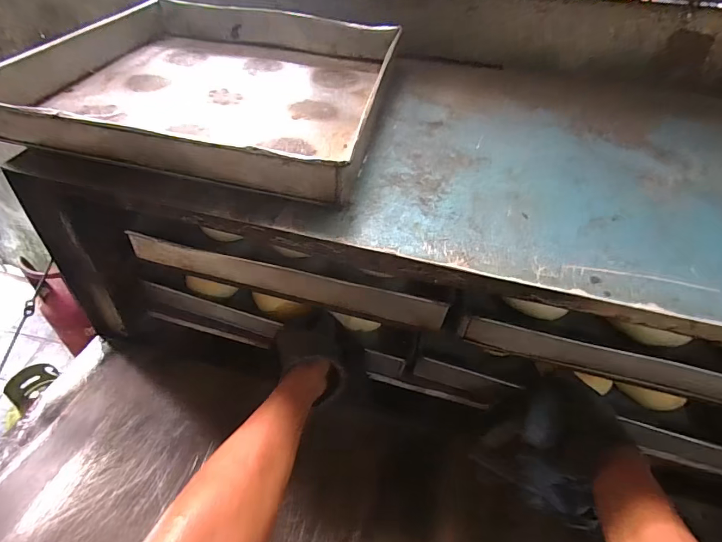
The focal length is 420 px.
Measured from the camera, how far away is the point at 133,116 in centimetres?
52.8

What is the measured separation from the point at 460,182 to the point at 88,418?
581 mm

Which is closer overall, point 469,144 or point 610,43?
point 469,144

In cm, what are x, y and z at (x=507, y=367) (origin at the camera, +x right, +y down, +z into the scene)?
(22.8, 15.2, 68.2)

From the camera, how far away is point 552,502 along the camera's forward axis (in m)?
0.539

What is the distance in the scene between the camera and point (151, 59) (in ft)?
2.180

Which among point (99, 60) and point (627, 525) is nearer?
point (627, 525)

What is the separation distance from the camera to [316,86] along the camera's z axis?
658 millimetres

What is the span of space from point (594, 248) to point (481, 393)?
320 mm

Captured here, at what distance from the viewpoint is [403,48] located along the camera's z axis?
82.6 cm

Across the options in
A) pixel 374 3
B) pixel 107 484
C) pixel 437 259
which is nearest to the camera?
pixel 437 259

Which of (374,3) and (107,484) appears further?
(374,3)

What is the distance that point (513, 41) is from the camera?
0.821 meters

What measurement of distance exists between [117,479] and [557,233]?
58.7 centimetres

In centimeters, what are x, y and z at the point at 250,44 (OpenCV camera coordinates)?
(-20.9, -42.1, 75.5)

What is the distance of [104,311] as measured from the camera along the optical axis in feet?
2.072

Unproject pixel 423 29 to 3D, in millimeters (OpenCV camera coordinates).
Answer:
(116, -468, 813)

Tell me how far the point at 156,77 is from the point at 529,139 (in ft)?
1.850

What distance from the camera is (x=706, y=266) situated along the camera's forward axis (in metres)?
0.422

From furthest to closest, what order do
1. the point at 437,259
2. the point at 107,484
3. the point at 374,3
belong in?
the point at 374,3, the point at 107,484, the point at 437,259

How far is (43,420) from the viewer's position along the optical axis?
21.02 inches

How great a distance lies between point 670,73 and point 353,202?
0.737 m

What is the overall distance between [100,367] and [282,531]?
0.369 metres
